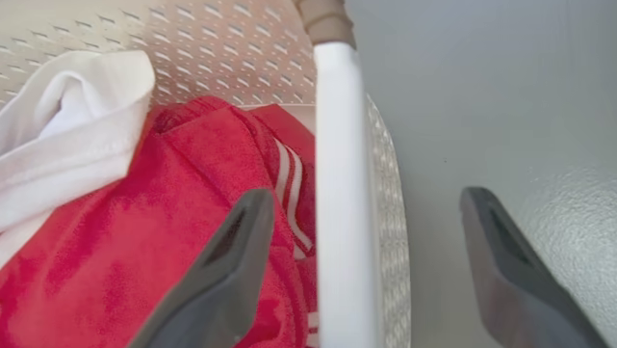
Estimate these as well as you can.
### How long would a straight line from the spot at column 26, row 237 to the spot at column 44, row 15 be?
(A) 3in
(B) 2in
A

### So how far away from us is the spot at column 31, row 161 in this picture?
(A) 11in
(B) 7in
(C) 5in
(D) 3in
B

### Need depth of the spot at column 189, row 191 from the camera.
(A) 7in
(B) 4in
A

